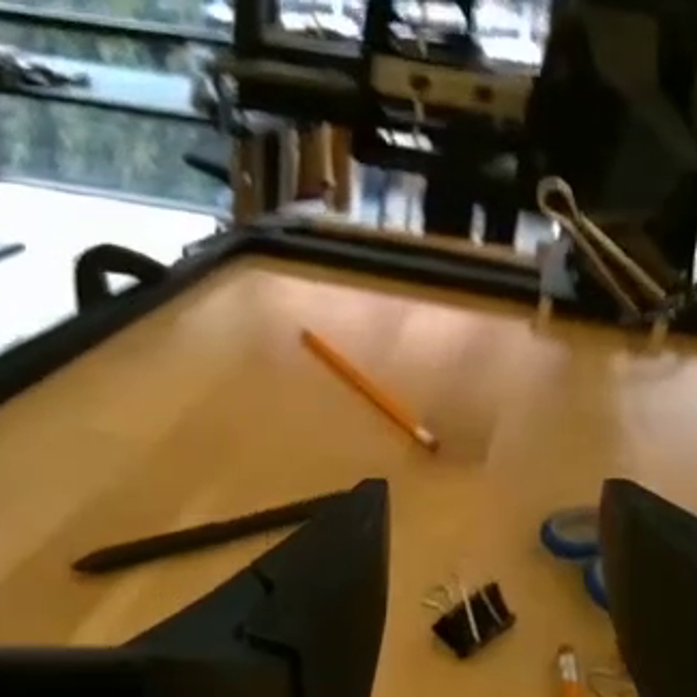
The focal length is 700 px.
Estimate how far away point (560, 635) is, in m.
0.31
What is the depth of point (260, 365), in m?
0.50
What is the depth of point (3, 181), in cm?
370.3
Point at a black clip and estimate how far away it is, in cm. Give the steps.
Location: (470, 618)
Endpoints: (440, 634), (498, 591)
Size in pixels = √((498 − 440)² + (634 − 591)²) = 72 px
Physical size ≈ 3.3 cm
Depth = focal length × physical size ÷ size in pixels = 700 × 3.3 ÷ 72 = 32.1 cm
